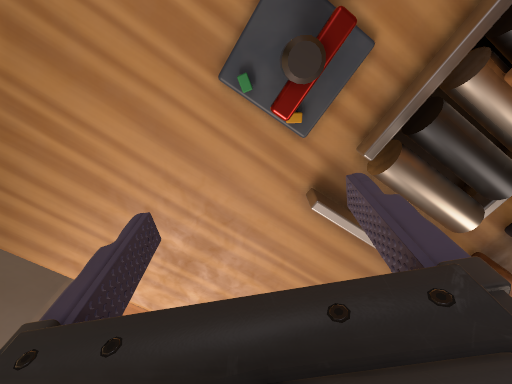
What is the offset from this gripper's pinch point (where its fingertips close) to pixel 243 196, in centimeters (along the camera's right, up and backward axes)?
(-1.7, 0.2, -29.0)

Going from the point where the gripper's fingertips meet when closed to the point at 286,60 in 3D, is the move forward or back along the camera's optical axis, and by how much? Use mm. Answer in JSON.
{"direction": "forward", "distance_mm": 129}

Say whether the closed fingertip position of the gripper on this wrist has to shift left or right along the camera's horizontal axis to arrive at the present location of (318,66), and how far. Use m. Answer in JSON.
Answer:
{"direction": "right", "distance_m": 0.071}

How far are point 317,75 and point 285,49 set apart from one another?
0.044 meters

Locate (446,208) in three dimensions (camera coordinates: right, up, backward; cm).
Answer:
(27.8, -2.4, -38.7)

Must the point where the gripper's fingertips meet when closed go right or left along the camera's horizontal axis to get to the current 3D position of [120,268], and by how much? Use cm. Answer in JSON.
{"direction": "left", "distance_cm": 5.4}

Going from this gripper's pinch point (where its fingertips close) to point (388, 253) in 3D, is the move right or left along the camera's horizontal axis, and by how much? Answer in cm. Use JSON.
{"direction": "right", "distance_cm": 5.6}

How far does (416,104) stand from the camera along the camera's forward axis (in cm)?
34.7

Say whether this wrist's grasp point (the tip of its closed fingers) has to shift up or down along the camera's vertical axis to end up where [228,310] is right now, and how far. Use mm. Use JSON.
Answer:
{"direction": "down", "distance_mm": 18}

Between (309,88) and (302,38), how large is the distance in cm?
5.3

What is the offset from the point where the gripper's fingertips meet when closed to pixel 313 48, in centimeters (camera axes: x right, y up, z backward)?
(6.4, 15.9, -12.3)

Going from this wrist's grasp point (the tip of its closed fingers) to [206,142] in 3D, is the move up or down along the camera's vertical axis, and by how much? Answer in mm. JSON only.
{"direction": "up", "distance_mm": 85}

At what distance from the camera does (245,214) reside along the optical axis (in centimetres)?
45.7

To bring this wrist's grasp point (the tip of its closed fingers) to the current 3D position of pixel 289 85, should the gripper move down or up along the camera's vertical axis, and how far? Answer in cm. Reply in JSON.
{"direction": "up", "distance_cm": 13.2}

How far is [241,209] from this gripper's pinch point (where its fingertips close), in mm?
302

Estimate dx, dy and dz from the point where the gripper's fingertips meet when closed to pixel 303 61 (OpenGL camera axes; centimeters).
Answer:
(5.4, 14.8, -12.8)

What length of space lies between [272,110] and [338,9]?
4.76 inches

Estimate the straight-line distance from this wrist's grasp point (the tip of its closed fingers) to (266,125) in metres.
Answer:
0.263

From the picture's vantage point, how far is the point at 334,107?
1.252 feet

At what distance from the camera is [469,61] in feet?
1.088
